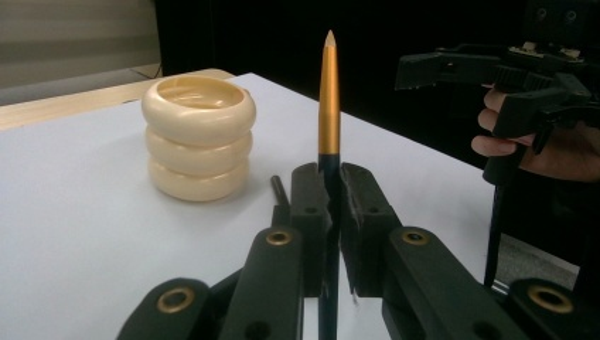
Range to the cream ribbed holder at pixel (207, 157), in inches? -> 11 inches, roughly.
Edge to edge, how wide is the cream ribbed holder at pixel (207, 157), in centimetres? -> 9 centimetres or so.
